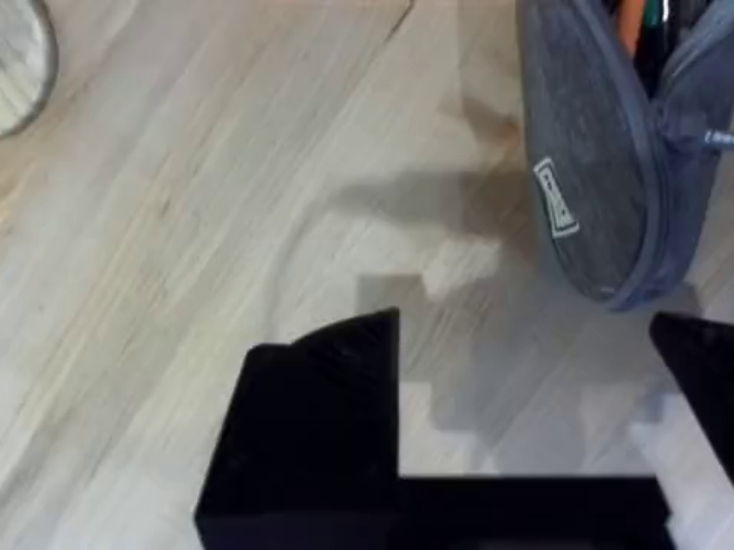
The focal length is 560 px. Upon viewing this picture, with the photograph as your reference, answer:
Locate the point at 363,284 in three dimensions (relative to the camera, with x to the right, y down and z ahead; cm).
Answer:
(-0.2, 0.6, 32.2)

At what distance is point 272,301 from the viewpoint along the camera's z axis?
33.1 cm

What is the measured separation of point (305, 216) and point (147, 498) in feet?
0.651

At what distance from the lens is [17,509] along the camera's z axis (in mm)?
364

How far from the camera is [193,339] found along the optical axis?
0.340 m

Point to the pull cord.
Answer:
(725, 138)

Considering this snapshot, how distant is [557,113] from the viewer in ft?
0.791

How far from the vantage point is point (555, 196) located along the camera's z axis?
0.266m

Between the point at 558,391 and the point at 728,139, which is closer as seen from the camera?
the point at 728,139

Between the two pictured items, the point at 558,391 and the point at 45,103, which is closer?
the point at 558,391

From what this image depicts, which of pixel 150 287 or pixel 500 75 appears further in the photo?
pixel 150 287

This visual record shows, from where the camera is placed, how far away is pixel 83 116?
1.145 feet

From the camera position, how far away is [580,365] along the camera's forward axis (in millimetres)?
301

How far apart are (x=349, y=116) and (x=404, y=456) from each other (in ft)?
0.648

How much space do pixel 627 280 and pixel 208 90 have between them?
0.254 meters

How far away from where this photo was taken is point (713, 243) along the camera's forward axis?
288mm

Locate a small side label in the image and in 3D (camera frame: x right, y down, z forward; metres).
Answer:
(555, 199), at (0.092, -0.037, 0.267)

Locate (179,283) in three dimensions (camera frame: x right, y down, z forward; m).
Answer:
(-0.112, 0.005, 0.341)

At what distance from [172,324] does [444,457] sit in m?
0.180
